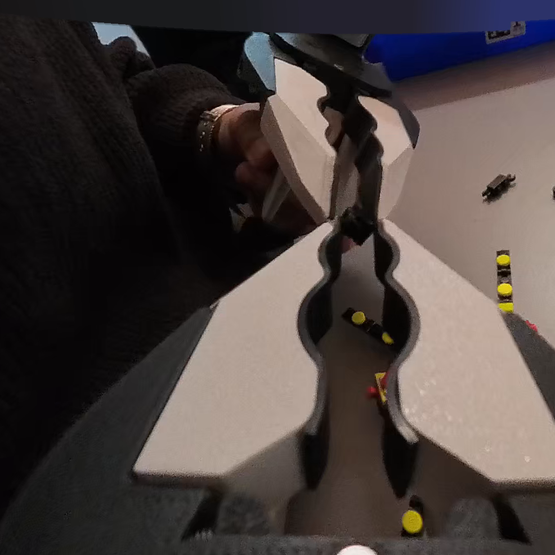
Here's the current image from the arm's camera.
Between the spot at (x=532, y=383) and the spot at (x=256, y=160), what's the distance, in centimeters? 20.6cm
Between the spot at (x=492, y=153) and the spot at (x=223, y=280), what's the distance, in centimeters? 23.3cm
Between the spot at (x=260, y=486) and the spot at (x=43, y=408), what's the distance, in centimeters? 15.7cm
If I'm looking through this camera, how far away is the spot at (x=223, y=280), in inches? 11.8in
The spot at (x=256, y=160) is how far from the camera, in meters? 0.252m
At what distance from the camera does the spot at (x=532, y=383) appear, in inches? 2.8in
